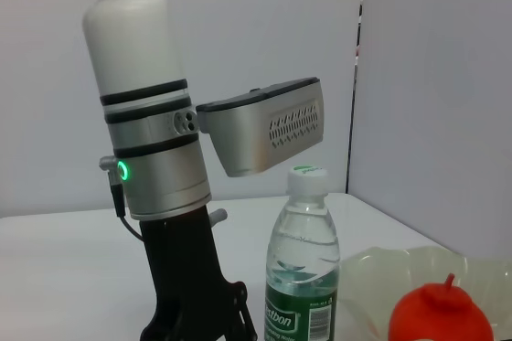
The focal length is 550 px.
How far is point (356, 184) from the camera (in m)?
0.987
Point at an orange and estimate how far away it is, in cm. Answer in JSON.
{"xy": [440, 327], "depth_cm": 46.4}
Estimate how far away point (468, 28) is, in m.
0.702
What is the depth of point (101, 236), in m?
0.779
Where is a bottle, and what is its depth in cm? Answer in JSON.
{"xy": [297, 282], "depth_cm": 44.0}
